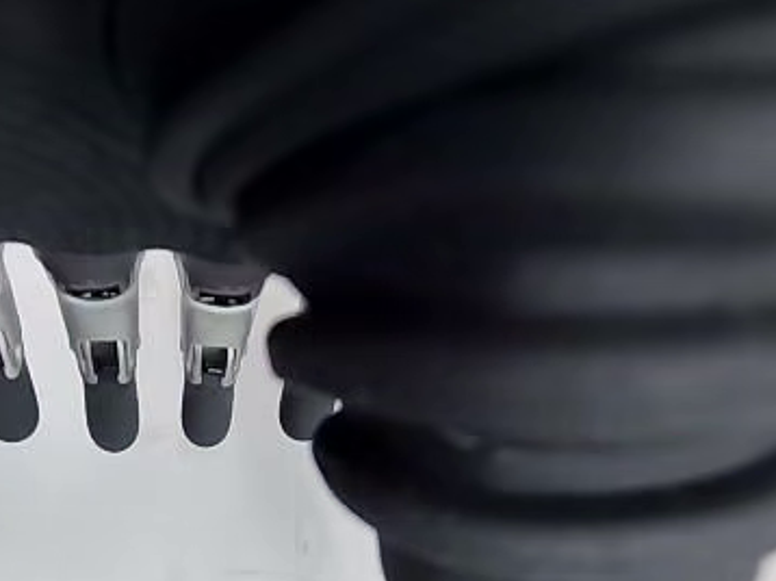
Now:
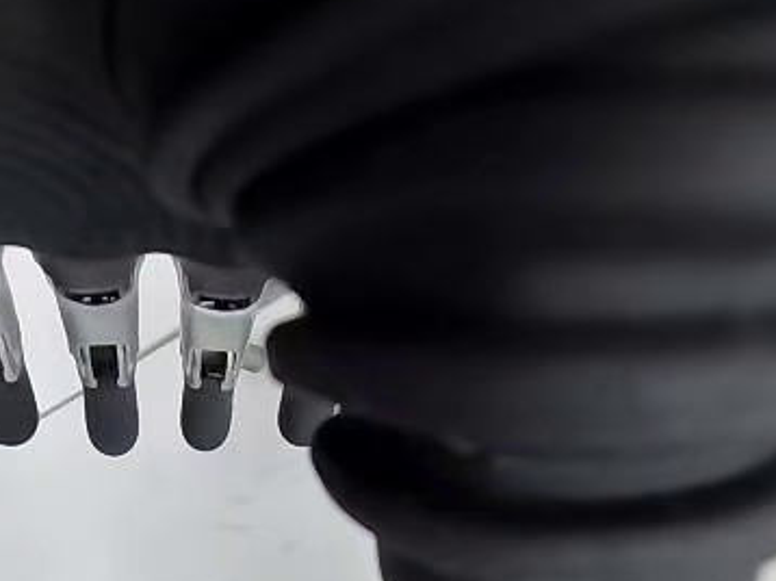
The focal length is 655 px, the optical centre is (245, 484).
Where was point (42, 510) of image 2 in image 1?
hidden
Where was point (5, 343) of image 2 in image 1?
on the gripper
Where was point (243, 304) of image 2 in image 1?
on the gripper
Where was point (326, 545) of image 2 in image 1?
hidden
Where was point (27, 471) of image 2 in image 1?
out of view
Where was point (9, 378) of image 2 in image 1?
on the gripper
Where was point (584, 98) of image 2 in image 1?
on the gripper
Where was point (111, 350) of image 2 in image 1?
on the gripper
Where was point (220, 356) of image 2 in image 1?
on the gripper
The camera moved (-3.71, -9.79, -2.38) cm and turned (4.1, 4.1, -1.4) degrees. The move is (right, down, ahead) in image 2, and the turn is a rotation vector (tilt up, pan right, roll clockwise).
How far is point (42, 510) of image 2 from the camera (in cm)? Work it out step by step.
Match in image 1: hidden, so can't triangulate
Depth ≈ 40.9 cm
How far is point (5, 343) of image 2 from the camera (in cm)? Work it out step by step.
Match in image 1: it moves with the camera, so can't triangulate
Depth ≈ 14.2 cm
